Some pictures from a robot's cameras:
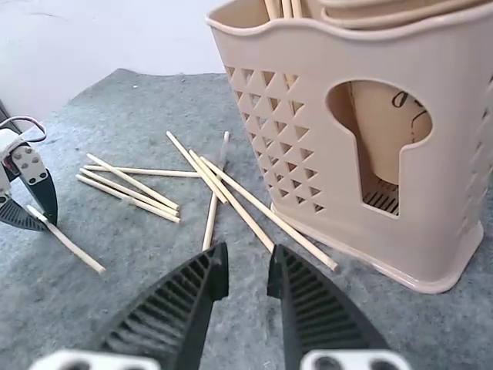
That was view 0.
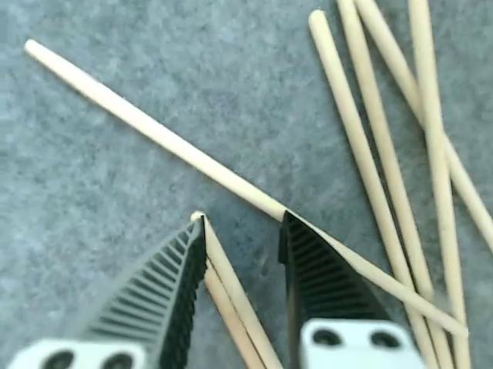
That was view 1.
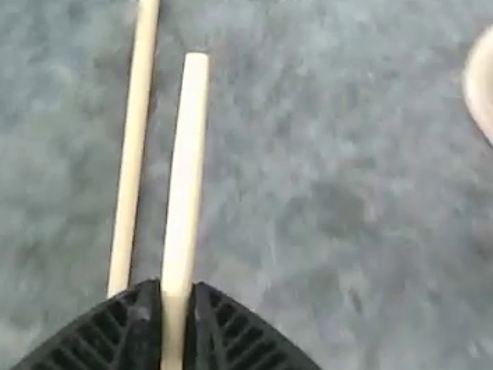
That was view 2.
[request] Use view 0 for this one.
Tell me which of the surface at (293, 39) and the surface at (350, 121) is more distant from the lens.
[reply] the surface at (350, 121)
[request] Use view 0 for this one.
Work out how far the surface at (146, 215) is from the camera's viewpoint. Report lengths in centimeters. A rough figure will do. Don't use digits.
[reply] thirty-three centimetres
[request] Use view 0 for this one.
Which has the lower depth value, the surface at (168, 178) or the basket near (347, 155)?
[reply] the basket near (347, 155)
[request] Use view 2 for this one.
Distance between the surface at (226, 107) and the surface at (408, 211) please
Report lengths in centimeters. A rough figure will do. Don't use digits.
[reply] six centimetres
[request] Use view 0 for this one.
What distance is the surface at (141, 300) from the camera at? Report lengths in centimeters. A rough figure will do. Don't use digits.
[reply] nine centimetres
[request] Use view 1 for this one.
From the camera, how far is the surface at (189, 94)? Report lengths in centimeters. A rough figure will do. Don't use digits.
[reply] twelve centimetres
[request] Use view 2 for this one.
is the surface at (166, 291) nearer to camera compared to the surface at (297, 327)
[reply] yes
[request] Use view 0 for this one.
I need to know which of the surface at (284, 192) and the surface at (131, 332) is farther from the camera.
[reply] the surface at (284, 192)
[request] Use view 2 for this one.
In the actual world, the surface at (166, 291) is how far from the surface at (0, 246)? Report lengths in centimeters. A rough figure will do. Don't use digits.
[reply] eight centimetres
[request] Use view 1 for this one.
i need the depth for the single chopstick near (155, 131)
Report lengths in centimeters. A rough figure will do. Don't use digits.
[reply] twelve centimetres
